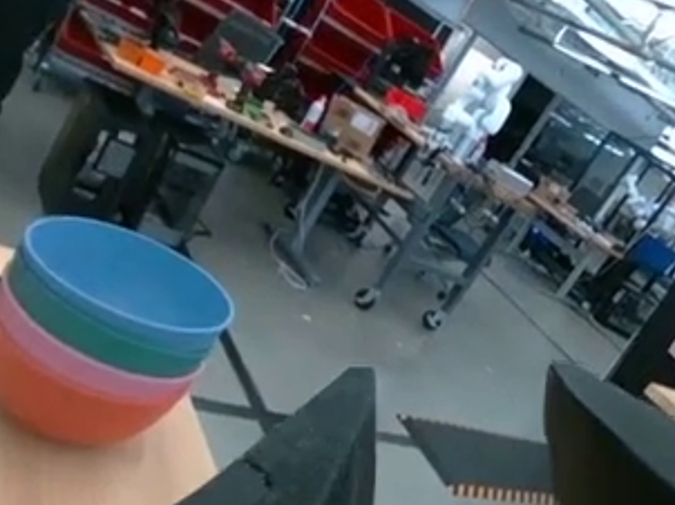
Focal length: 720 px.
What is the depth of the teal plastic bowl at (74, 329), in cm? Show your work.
Physical span ≈ 12.3 cm
Edge pixels: (9, 286), (188, 373)
Span in the image = √((188 - 9)² + (373 - 286)²) = 199 px
Distance from the camera = focal length × physical span / span in the image = 720 × 12.3 / 199 = 44.5 cm
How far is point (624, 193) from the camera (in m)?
5.251
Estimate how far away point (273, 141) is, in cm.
329.6
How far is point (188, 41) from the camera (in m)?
3.512
